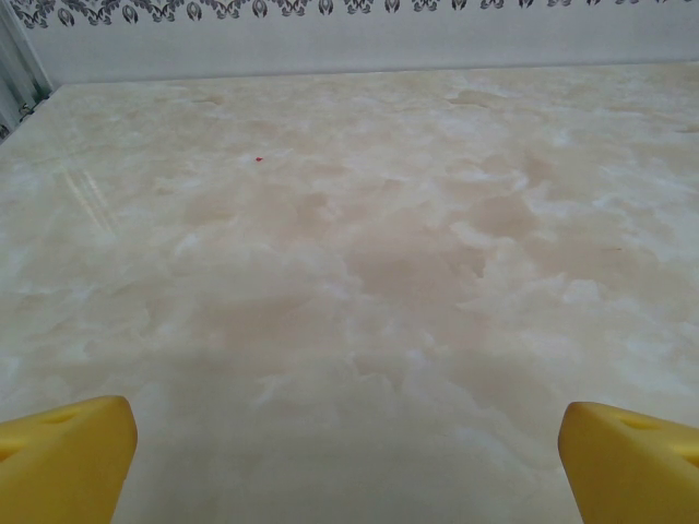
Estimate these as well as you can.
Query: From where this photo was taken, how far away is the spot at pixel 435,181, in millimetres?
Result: 269 mm
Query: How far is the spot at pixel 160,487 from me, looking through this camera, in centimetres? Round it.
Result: 15 cm
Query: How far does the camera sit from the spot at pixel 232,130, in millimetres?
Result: 323 mm
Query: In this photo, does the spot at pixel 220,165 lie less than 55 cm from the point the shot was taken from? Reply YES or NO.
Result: YES
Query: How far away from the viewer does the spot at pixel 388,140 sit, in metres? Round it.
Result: 0.30 m
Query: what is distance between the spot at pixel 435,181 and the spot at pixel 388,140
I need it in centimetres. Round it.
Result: 6 cm
